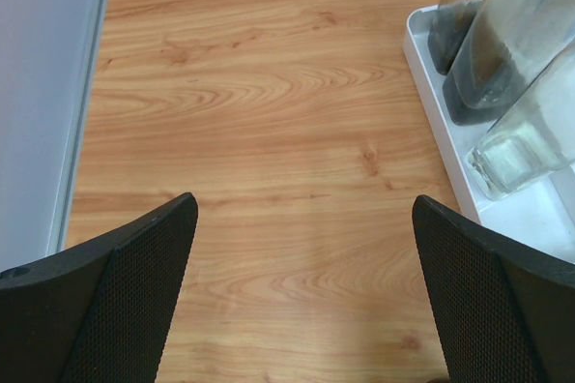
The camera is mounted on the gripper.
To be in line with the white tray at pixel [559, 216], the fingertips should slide 23 cm to the right.
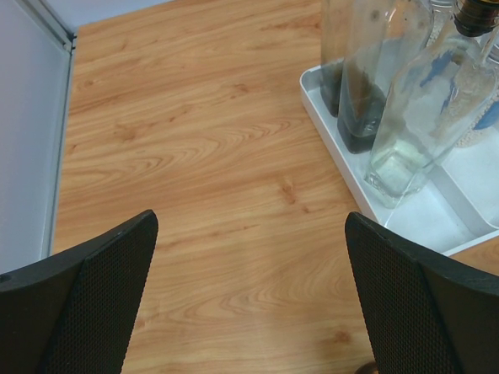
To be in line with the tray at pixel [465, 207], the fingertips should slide 23 cm to the right.
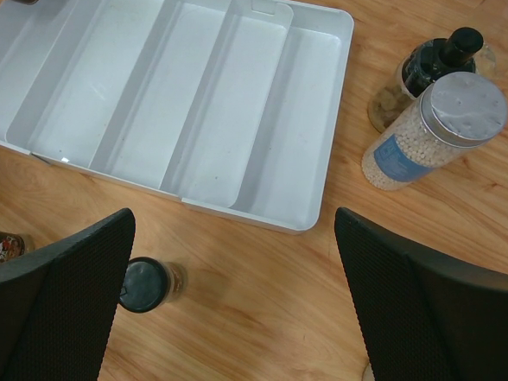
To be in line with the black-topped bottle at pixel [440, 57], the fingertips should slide 18 cm to the right.
